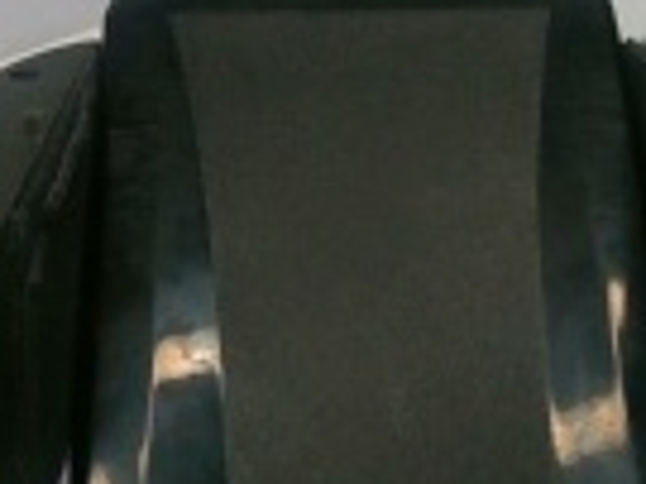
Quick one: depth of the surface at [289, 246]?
Around 7.9 cm.
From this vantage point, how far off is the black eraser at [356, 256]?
Around 7.9 cm.
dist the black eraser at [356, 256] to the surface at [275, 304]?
Around 0.7 cm.
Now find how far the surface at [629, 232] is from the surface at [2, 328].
Around 4.7 cm.
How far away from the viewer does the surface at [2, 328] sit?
Around 6.8 cm.
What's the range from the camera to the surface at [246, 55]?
Around 8.5 cm.
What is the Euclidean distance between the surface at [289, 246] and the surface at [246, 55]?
Around 1.7 cm.
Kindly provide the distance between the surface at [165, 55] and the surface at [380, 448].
Around 3.6 cm.
